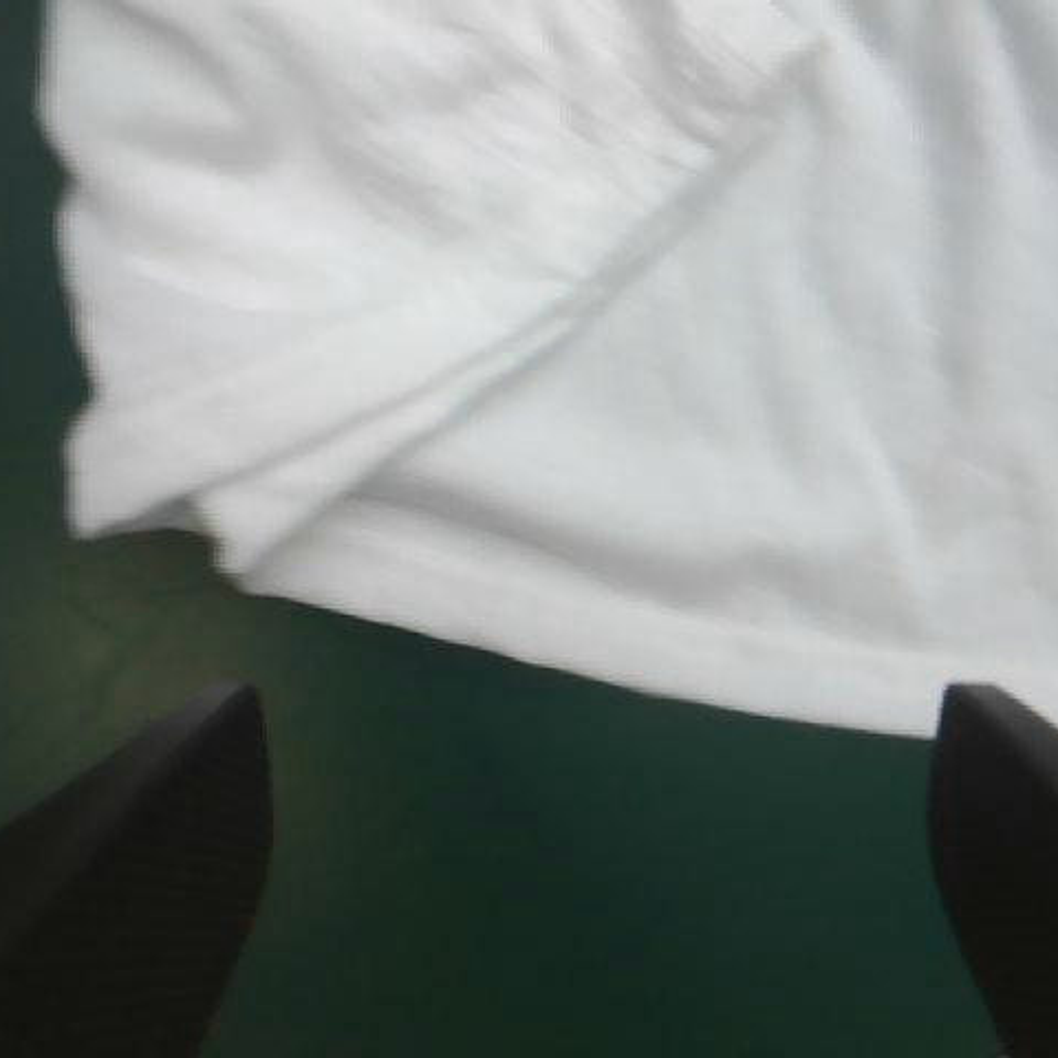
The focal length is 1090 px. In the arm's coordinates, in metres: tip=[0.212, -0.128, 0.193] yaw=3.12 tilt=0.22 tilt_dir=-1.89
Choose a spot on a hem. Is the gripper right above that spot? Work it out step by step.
Hem: pixel (783, 660)
Spot straight below the gripper: (570, 543)
Gap right in the image ≈ 0.047 m
Gap up in the image ≈ -0.029 m
Image right, in the arm's axes = (cos(yaw), sin(yaw)) = (cos(3.12), sin(3.12)) = (-1.000, 0.022)
Image up, in the arm's axes = (-sin(yaw), cos(yaw)) = (-0.022, -1.000)
Move = gap right · image right + gap up · image up = 0.047 · (-1.000, 0.022) + (-0.029) · (-0.022, -1.000) = (-0.046, 0.030) m
Goal = tip + move = (0.212, -0.128) + (-0.046, 0.030) = (0.166, -0.098) m
Distance to move = √((-0.046)² + 0.030²) = 0.055 m
Lined up (within 0.02 m)? 0.055 ≥ 0.02, so no
